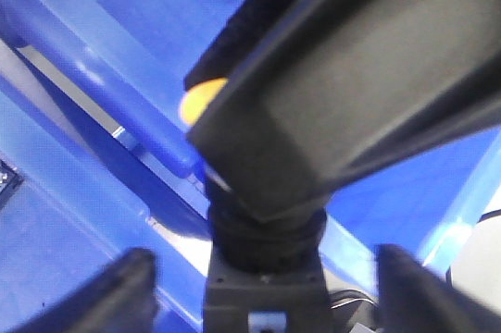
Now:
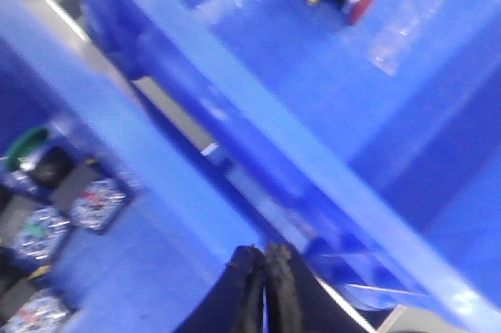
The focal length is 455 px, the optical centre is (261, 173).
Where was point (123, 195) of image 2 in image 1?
[11, 175]
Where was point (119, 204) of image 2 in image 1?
[8, 185]
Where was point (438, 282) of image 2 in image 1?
[330, 244]
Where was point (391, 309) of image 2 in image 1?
hidden
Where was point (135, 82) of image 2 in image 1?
[21, 51]
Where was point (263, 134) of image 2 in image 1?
[147, 100]
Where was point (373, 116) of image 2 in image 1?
hidden
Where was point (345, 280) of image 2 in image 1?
hidden
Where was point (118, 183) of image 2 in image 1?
[3, 164]
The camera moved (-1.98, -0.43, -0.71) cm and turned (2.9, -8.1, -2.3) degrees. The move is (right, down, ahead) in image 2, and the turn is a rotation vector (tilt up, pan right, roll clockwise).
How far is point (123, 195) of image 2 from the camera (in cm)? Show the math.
In image 1: (11, 175)
Lens distortion: small
With the camera's turn undone = (11, 175) rotated by (-2.9, 8.1, 2.3) degrees = (89, 189)
Shift in x = 89 - 123 = -34 px
Pixels from centre = 89 - 261 = -172 px
Depth = (focal length · move right - pixels from centre · move ahead) / shift = (455 · (-1.98) - (-172) · (-0.71)) / (-34) = (-900.9 - 122.12) / (-34) = -1023.02 / (-34) = 30.1 cm
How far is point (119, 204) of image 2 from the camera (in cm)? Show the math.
In image 1: (8, 185)
Lens distortion: small
With the camera's turn undone = (8, 185) rotated by (-2.9, 8.1, 2.3) degrees = (85, 198)
Shift in x = 85 - 119 = -34 px
Pixels from centre = 85 - 261 = -176 px
Depth = (focal length · move right - pixels from centre · move ahead) / shift = (455 · (-1.98) - (-176) · (-0.71)) / (-34) = (-900.9 - 124.96) / (-34) = -1025.86 / (-34) = 30.2 cm
